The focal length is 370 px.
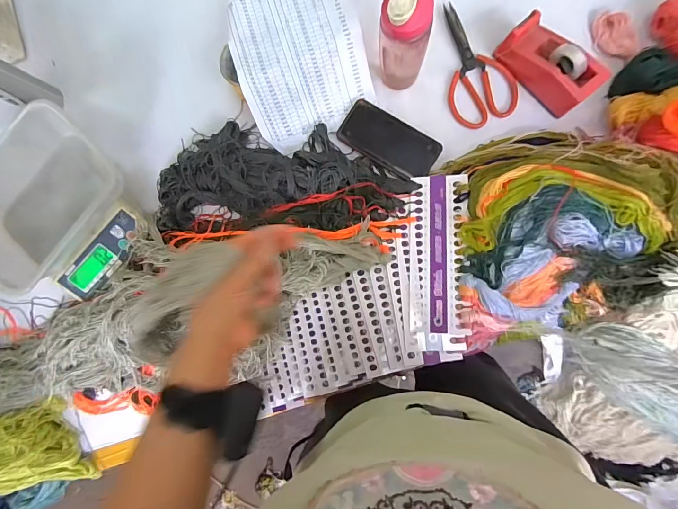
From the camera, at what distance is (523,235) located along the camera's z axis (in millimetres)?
533

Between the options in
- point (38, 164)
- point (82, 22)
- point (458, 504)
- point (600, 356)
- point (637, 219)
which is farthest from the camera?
point (600, 356)

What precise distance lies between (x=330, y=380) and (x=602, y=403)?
98.6cm

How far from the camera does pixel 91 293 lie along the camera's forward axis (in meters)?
0.646

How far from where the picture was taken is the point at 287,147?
25.37 inches

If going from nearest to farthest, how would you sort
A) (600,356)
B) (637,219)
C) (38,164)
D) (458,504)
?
(458,504) → (637,219) → (38,164) → (600,356)

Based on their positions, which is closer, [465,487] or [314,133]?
[465,487]

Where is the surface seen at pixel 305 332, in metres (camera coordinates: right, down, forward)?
(-0.057, 0.128, 0.608)

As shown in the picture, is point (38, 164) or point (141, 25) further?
point (141, 25)

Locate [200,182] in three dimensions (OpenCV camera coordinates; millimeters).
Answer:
(-243, -126, 629)

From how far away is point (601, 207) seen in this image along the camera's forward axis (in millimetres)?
534

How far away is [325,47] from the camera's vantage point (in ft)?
1.888

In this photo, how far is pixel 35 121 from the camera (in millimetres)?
582

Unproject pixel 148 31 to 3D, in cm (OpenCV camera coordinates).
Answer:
(-37.3, -43.3, 68.9)

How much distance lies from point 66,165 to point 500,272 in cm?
73.4

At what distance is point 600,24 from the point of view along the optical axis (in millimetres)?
604

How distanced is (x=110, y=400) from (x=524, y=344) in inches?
46.81

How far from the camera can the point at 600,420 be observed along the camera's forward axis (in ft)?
3.787

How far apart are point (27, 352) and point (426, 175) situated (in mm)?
802

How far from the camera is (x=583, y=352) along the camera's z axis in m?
1.153

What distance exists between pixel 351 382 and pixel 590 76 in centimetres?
56.4

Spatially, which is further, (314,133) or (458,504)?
(314,133)

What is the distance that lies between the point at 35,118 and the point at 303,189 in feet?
1.526
